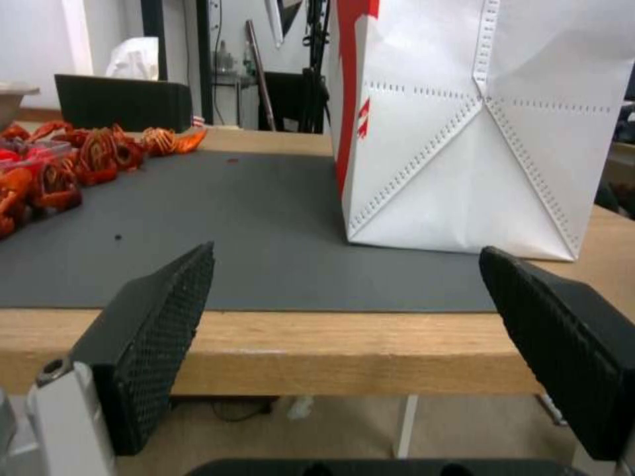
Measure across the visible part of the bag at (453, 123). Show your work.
Physical span ≈ 19.5 cm
Edges: (353, 118), (613, 131)
Span in the image = √((613 - 353)² + (131 - 118)²) = 260 px
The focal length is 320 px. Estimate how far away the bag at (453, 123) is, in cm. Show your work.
Depth = focal length × physical span / span in the image = 320 × 19.5 / 260 = 24.0 cm
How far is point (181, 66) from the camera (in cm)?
106.8
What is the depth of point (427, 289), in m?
0.214
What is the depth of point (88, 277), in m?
0.211
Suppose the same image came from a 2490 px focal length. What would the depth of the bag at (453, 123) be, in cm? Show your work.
Depth = focal length × physical span / span in the image = 2490 × 19.5 / 260 = 186.8 cm
